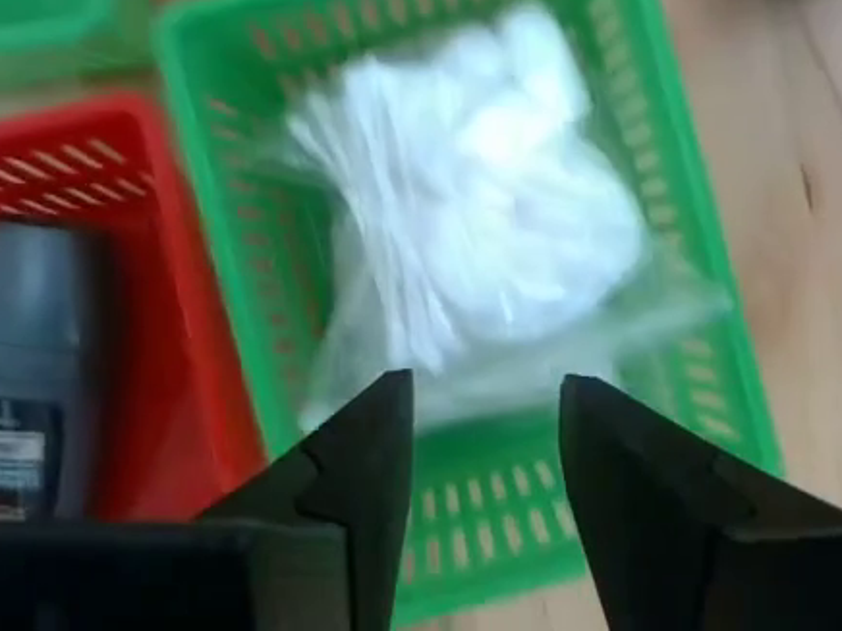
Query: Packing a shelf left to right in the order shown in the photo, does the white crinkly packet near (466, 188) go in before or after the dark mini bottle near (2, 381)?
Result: after
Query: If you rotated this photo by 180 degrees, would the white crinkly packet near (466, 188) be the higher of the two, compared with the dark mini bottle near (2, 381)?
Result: no
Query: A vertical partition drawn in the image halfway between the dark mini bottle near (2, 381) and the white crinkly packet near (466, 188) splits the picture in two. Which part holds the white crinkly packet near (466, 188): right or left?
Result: right
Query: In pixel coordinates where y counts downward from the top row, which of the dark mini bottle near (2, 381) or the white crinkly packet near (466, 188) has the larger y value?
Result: the dark mini bottle
